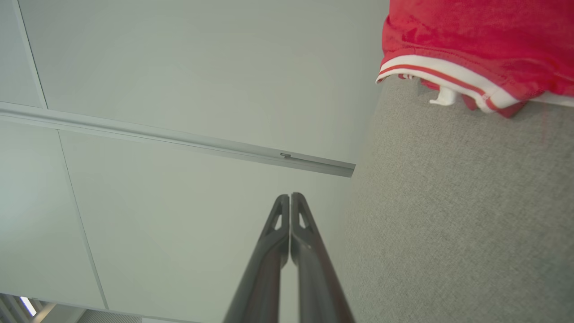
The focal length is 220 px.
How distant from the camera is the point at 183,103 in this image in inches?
26.44

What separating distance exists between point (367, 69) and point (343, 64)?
6.7 centimetres

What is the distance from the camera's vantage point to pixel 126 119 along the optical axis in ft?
2.284

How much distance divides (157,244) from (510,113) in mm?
1086

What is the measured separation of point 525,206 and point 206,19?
0.718 m

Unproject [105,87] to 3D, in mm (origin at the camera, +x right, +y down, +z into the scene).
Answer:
(-546, -278, 653)

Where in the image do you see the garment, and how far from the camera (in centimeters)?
[475,45], 14.1 centimeters

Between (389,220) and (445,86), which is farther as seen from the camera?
(389,220)

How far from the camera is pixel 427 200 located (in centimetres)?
21.0

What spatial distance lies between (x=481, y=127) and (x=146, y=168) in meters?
0.884

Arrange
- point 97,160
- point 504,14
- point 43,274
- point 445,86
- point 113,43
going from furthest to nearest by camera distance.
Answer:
point 43,274, point 97,160, point 113,43, point 445,86, point 504,14

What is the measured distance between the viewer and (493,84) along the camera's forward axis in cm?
13.4

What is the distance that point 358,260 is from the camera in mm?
327

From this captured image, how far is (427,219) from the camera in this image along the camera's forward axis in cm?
20.6

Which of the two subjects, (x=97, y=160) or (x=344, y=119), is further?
(x=97, y=160)

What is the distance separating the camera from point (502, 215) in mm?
140

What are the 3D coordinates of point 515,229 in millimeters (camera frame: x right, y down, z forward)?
(143, 32, 131)

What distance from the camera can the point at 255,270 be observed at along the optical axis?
68 millimetres
